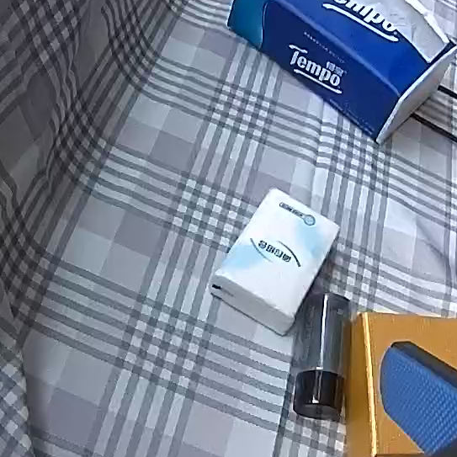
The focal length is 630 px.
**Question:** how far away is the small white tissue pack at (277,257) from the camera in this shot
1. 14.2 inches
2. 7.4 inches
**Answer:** 1.

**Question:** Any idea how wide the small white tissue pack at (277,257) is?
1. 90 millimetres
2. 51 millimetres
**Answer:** 2.

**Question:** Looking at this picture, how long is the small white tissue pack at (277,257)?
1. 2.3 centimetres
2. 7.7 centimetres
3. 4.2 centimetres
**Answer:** 2.

